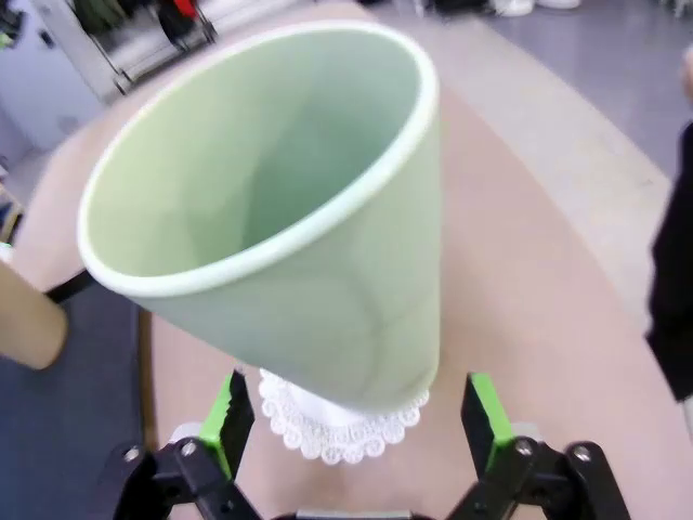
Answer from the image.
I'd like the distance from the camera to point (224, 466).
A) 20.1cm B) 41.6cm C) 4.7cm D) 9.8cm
D
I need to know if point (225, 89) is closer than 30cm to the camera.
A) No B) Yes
B
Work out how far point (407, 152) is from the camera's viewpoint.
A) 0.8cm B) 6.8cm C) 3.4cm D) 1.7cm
B
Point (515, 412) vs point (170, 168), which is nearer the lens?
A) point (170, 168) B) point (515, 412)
A
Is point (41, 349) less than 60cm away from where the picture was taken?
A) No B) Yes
B
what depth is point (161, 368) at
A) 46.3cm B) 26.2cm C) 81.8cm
B
